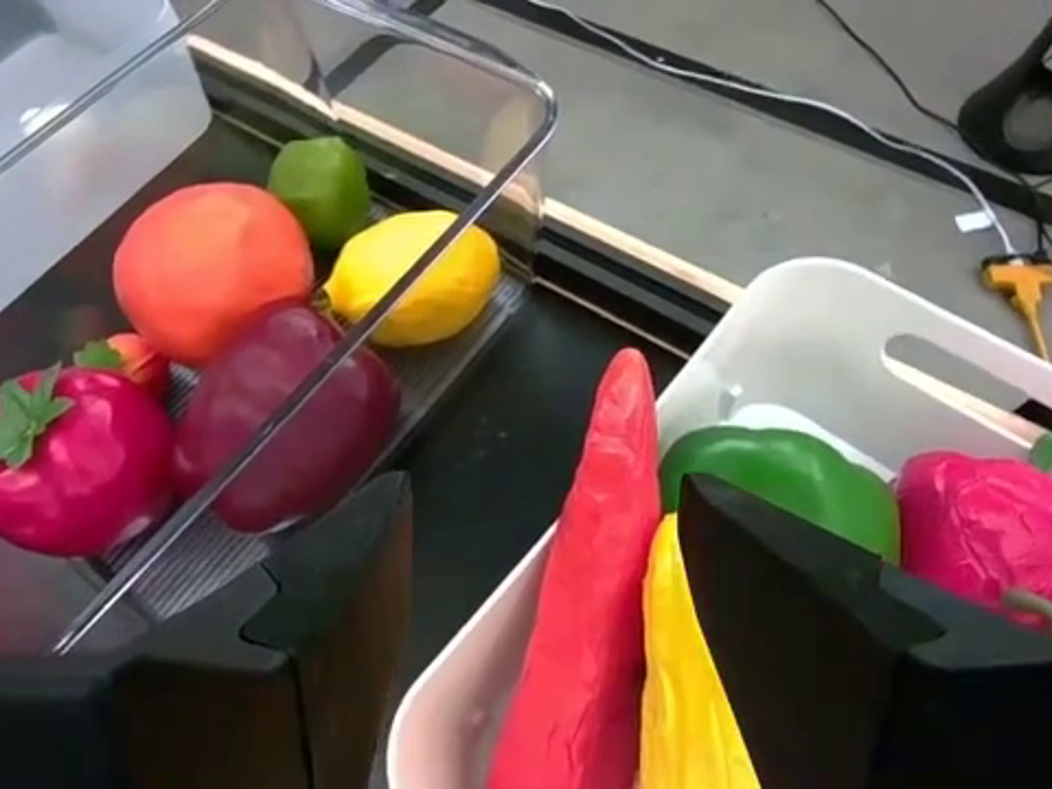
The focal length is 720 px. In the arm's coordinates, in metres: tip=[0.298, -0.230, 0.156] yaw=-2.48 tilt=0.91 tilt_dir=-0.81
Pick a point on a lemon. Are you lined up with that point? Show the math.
Lemon: at (450, 299)
Where the gripper would land if it went straight down: (580, 627)
Gap right in the image ≈ -0.044 m
Gap up in the image ≈ 0.137 m
Image right, in the arm's axes = (cos(yaw), sin(yaw)) = (cos(-2.48), sin(-2.48)) = (-0.789, -0.614)
Image up, in the arm's axes = (-sin(yaw), cos(yaw)) = (0.614, -0.789)
Move = gap right · image right + gap up · image up = -0.044 · (-0.789, -0.614) + 0.137 · (0.614, -0.789) = (0.119, -0.081) m
New position = tip + move = (0.298, -0.230) + (0.119, -0.081) = (0.417, -0.311) m
Distance to move = √(0.119² + (-0.081)²) = 0.144 m
Lined up (within 0.02 m)? 0.144 ≥ 0.02, so no
